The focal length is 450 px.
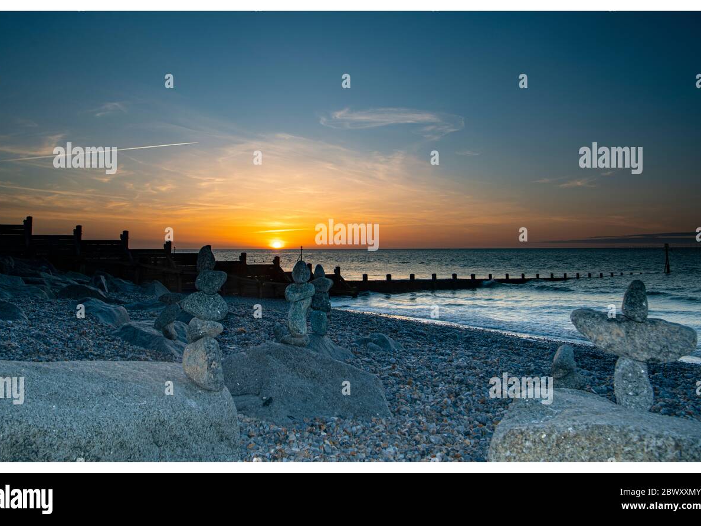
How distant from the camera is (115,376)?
5663 mm

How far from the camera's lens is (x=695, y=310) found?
27.8 metres

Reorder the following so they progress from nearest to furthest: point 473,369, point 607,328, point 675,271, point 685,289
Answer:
point 607,328
point 473,369
point 685,289
point 675,271

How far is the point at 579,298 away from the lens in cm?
3536

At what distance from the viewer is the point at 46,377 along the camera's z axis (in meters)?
5.14

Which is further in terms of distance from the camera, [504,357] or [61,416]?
[504,357]

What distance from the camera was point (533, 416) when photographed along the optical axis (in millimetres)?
5475

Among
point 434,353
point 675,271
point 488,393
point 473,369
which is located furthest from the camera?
point 675,271

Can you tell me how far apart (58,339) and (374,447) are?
25.5ft

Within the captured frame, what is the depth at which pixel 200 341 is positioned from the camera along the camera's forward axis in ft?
20.3

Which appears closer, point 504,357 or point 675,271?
point 504,357

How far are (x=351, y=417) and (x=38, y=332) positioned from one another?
7.76 metres

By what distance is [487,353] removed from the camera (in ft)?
42.0

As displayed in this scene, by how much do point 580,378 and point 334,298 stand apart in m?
25.1

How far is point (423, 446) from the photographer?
632 cm

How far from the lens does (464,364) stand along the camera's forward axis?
11.1m

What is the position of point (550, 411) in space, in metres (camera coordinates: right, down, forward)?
(2.51, 1.86, 5.64)

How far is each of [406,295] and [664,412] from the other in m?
28.4

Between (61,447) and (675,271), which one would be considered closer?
(61,447)

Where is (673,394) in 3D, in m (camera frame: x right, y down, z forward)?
(6.54, 2.67, 9.09)

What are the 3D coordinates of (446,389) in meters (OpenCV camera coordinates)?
(1.93, 2.53, 8.97)

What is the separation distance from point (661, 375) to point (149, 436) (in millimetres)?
11438

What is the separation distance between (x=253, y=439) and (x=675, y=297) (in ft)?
125
